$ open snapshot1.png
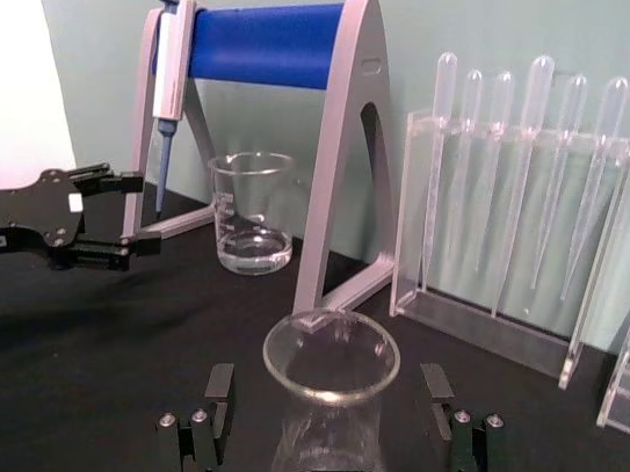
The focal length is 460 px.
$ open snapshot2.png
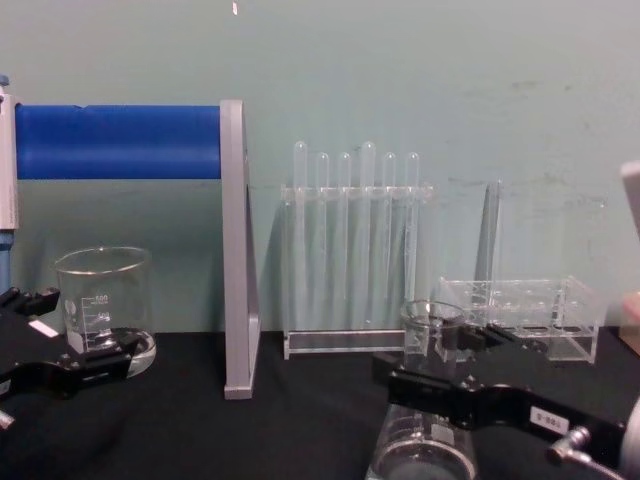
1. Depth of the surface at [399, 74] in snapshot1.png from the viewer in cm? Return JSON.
{"result_cm": 43.0}
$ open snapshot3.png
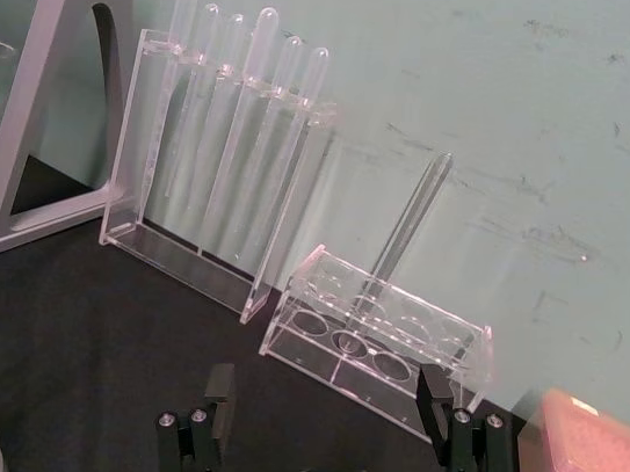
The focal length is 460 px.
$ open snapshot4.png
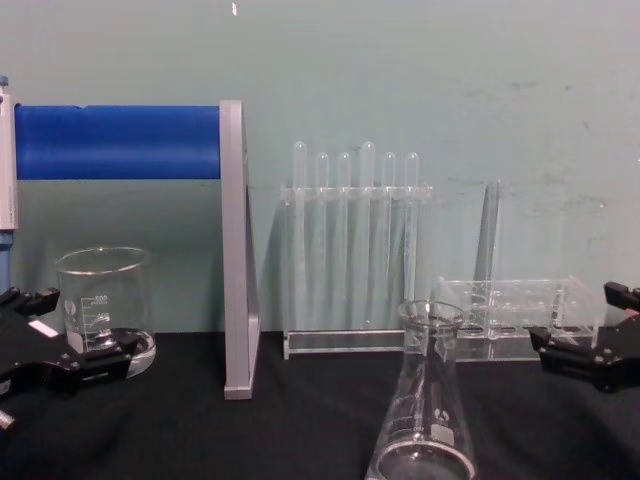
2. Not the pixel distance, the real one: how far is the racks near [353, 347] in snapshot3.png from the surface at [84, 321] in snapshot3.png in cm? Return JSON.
{"result_cm": 20.5}
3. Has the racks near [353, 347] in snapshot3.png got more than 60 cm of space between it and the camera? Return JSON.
{"result": false}
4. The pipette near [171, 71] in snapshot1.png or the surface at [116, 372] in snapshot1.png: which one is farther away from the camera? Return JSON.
{"result": "pipette near [171, 71] in snapshot1.png"}
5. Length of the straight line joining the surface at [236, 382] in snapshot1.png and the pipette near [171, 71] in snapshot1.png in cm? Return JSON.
{"result_cm": 30.5}
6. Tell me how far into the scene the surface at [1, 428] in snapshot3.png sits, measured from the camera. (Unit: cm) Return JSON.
{"result_cm": 23.3}
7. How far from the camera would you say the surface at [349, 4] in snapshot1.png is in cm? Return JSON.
{"result_cm": 34.0}
